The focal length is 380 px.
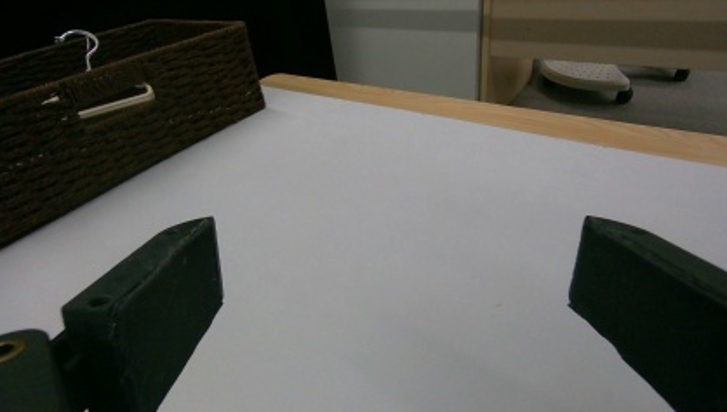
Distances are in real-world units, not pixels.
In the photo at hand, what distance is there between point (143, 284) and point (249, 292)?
0.730ft

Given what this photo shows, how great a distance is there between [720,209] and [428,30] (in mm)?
1356

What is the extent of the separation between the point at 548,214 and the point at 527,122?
0.638 feet

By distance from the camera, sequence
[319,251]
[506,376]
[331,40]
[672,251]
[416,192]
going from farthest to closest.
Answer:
[331,40]
[416,192]
[319,251]
[506,376]
[672,251]

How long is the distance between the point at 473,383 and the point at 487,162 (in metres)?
0.22

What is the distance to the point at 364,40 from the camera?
159.5 centimetres

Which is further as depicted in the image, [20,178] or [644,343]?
[20,178]

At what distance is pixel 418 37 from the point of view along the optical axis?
1.48 metres

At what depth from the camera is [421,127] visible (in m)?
0.44

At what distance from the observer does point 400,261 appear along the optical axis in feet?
0.92

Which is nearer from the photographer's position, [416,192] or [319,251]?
[319,251]

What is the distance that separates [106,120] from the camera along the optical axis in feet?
1.33

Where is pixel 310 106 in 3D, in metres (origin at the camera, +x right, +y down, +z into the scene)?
(-0.076, -0.141, 0.539)

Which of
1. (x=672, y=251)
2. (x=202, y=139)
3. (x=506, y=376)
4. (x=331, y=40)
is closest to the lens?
(x=672, y=251)

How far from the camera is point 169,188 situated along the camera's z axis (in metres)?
0.41

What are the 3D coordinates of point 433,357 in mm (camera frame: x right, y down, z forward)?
(41, 87, 218)

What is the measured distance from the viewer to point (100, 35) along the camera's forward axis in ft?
1.91

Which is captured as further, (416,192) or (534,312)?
(416,192)

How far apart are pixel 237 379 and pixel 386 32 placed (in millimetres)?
1543

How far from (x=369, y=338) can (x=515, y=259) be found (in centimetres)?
11.6

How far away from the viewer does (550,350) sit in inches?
8.29

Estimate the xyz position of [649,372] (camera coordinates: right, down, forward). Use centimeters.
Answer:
(5.2, 3.1, 6.9)

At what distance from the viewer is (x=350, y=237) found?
0.31m
